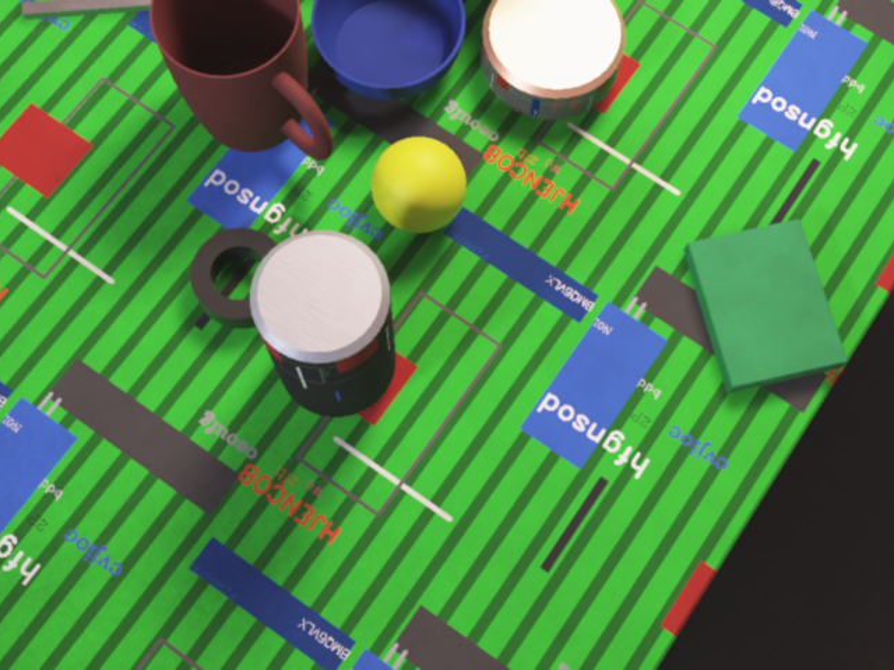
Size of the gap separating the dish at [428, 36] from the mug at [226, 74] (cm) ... 0.8
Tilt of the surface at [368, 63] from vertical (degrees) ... 90
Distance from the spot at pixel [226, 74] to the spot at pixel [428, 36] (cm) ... 12.5
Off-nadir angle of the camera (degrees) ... 17
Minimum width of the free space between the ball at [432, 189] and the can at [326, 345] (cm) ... 4.7
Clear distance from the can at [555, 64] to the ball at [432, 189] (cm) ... 5.5
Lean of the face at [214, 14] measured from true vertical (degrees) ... 4
